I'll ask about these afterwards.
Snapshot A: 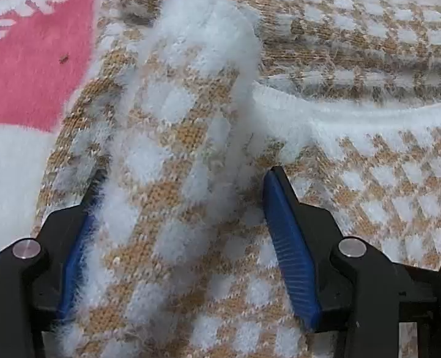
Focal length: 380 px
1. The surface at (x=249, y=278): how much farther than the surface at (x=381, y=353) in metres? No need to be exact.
It's 0.04 metres deeper.
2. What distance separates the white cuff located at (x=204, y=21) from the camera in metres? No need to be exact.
It's roughly 0.09 metres from the lens.
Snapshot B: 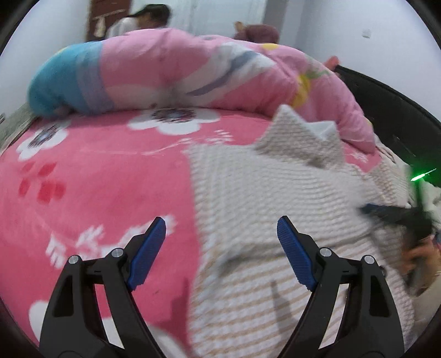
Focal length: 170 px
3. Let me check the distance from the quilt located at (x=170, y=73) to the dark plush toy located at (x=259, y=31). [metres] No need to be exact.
Best guess: 0.85 metres.
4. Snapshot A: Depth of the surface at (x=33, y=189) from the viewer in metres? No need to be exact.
Looks like 0.12 metres.
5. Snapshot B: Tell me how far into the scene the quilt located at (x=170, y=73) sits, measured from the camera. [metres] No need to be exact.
The camera is 0.37 metres from the quilt located at (x=170, y=73).
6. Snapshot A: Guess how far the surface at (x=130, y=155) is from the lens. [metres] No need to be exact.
It's about 0.08 metres away.
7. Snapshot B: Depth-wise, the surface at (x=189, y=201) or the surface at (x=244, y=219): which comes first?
I'd say the surface at (x=244, y=219).
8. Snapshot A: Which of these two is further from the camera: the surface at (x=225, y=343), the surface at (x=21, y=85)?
I'd go with the surface at (x=21, y=85).
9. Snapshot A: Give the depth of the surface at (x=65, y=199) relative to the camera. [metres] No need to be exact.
Estimated at 0.10 metres.
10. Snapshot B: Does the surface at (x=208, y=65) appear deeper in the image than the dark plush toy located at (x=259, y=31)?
no
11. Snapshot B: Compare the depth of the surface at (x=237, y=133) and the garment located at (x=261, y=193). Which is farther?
The surface at (x=237, y=133), it's more distant.
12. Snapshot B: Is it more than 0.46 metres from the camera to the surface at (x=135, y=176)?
no
